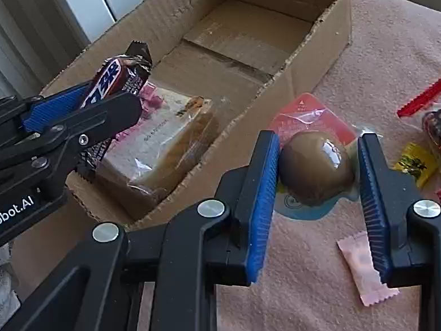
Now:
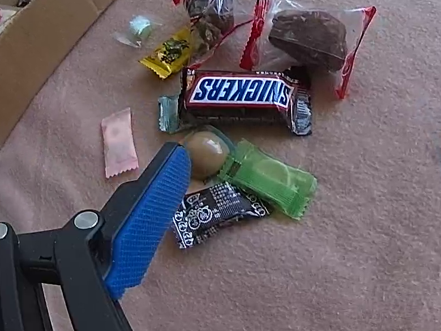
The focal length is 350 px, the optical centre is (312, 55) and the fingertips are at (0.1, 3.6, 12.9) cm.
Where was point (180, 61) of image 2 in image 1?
[420, 182]
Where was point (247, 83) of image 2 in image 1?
out of view
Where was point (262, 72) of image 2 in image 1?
out of view
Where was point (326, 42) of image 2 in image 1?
out of view
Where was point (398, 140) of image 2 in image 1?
out of view
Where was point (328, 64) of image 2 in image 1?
out of view
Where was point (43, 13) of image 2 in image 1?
[255, 121]
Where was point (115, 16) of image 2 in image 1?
[315, 117]
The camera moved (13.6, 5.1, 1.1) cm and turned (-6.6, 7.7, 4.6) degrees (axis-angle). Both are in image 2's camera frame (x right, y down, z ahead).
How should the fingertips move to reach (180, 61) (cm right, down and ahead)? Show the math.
In image 1: (420, 182)
Lens distortion: too large to triangulate
Depth ~ 22.1 cm
Right of the camera ~ -8.7 cm
Down from the camera ~ 0.4 cm
From the fingertips = (right, down, depth) - fingertips = (-8.7, 0.4, 22.1) - (0.1, 3.6, 12.9) = (-8.8, -3.2, 9.2) cm
Between the fingers? no
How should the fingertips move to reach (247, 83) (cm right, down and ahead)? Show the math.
In image 1: out of view, so can't triangulate
Depth ~ 18.9 cm
Right of the camera = (x - centre x) * depth / focal length = (247 - 312) * 18.9 / 350 = -3.5 cm
Down from the camera = (y - centre y) * depth / focal length = (83 - 55) * 18.9 / 350 = 1.5 cm
From the fingertips = (right, down, depth) - fingertips = (-3.5, 1.5, 18.9) - (0.1, 3.6, 12.9) = (-3.6, -2.1, 6.0) cm
Between the fingers? no
